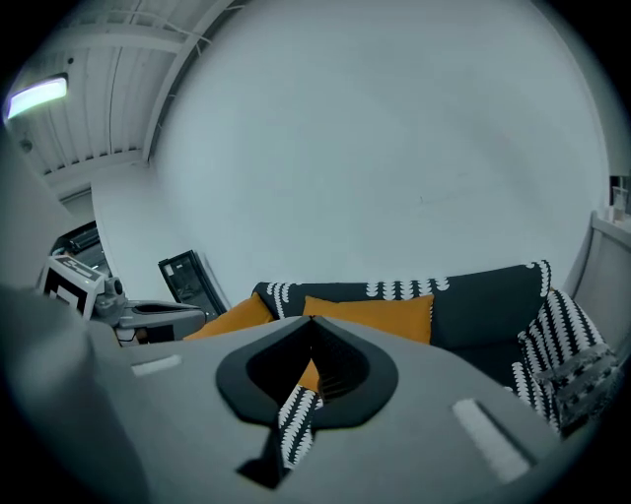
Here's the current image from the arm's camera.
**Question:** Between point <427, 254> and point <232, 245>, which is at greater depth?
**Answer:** Point <232, 245>

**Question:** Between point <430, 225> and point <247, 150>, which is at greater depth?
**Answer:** Point <247, 150>

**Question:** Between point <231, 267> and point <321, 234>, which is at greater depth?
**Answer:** Point <231, 267>

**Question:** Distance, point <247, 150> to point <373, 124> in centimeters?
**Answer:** Roughly 58.8 centimeters

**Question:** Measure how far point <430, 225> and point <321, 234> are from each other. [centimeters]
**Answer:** Roughly 41.3 centimeters

